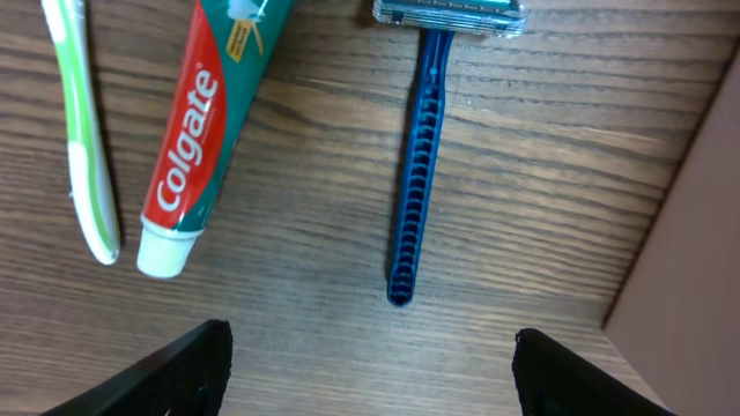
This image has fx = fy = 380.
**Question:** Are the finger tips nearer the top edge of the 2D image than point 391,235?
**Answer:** No

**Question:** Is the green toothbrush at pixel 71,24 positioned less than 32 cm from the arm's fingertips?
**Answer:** Yes

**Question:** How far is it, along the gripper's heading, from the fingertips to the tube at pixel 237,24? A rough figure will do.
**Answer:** About 5 cm

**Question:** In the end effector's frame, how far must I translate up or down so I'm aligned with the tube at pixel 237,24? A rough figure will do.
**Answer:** 7 cm up

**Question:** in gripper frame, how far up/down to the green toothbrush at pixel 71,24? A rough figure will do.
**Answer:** 7 cm up

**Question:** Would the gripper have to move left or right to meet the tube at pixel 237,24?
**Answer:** Left

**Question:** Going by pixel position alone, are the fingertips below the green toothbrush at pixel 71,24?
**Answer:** Yes

